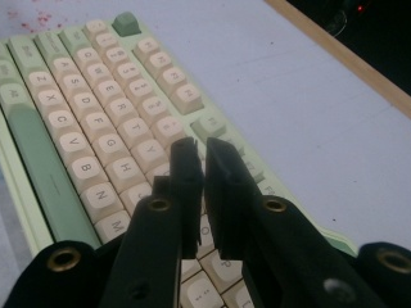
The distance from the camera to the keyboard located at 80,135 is 157 millimeters.
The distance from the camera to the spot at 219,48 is 314 millimeters.
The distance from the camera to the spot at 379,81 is 411 millimeters.
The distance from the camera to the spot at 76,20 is 268 millimeters.
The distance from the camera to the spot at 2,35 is 226 millimeters.
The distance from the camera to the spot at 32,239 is 126 millimeters.
